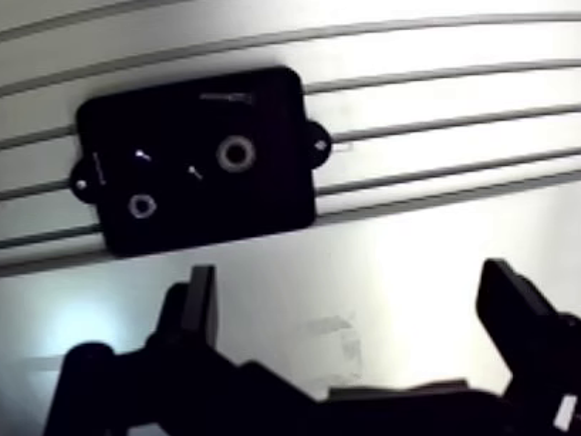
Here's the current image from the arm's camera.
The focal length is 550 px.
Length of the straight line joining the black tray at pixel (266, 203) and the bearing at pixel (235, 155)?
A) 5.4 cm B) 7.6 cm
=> A)
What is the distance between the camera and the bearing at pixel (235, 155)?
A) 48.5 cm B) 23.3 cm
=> A)
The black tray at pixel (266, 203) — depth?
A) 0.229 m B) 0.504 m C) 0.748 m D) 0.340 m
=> B)
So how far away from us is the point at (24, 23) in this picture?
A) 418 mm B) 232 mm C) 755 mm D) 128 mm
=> A)
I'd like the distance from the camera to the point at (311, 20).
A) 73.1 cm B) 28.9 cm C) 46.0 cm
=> C)
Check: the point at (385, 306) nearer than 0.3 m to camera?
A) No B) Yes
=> A)
